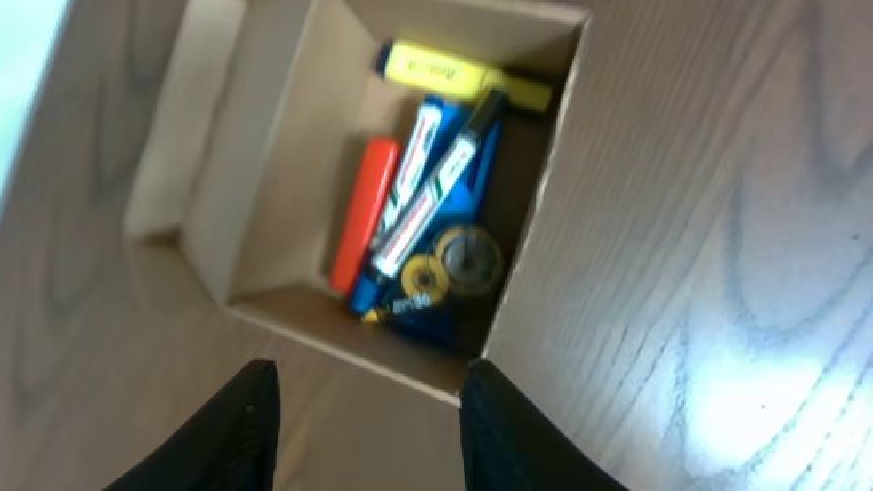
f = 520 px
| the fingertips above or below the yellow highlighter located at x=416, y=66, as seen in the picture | below |
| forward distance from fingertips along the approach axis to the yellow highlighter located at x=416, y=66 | 27.9cm |
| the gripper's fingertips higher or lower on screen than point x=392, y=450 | higher |
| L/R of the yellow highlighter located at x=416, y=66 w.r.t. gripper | right |
